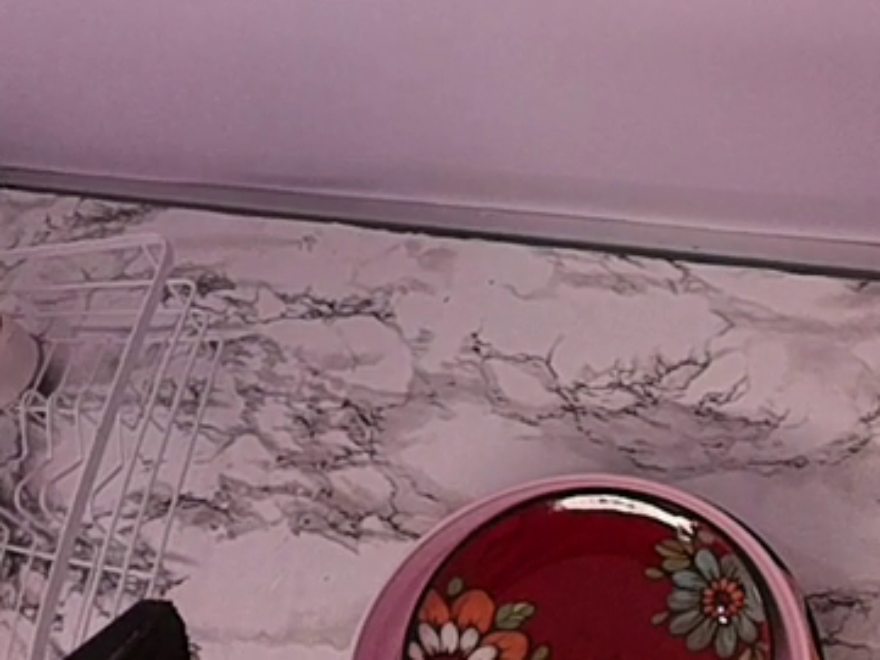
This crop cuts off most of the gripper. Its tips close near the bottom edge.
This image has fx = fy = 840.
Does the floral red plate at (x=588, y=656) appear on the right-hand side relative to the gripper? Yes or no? Yes.
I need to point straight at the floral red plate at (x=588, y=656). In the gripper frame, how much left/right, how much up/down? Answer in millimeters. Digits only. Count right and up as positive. [21, -222]
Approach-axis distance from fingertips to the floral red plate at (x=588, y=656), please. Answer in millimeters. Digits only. 151
